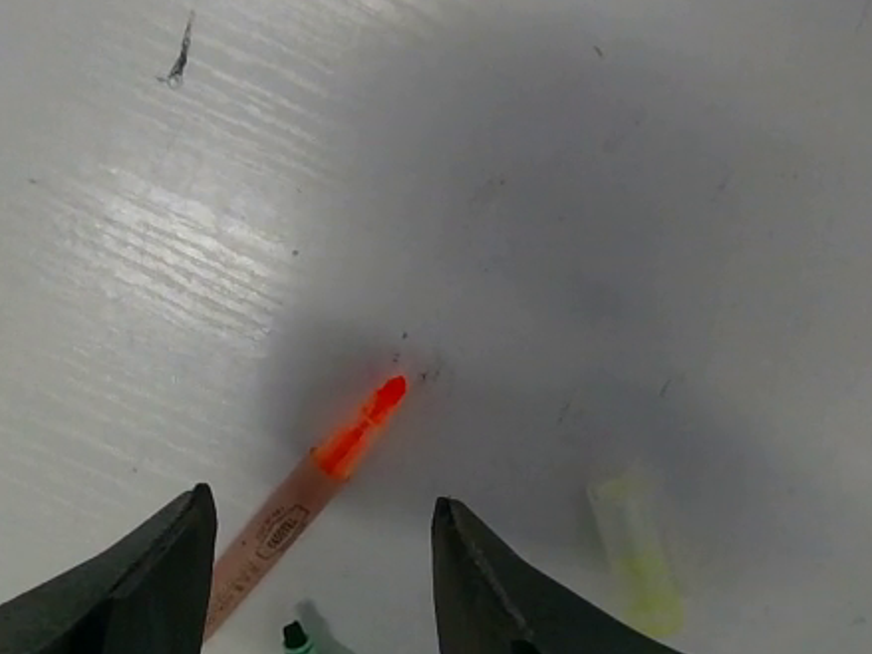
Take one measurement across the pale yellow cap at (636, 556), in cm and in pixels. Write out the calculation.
Physical size ≈ 1.3 cm
Edges: (610, 564), (663, 549)
Apparent size = √((663 - 610)² + (564 - 549)²) = 55 px
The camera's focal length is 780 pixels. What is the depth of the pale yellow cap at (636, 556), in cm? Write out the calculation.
Distance from the camera = focal length × physical size / apparent size = 780 × 1.3 / 55 = 18.4 cm
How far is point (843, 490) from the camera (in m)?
0.170
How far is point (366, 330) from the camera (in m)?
0.166
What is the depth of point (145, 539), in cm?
11.6
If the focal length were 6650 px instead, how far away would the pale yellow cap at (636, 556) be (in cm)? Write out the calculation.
Distance from the camera = focal length × physical size / apparent size = 6650 × 1.3 / 55 = 157.2 cm
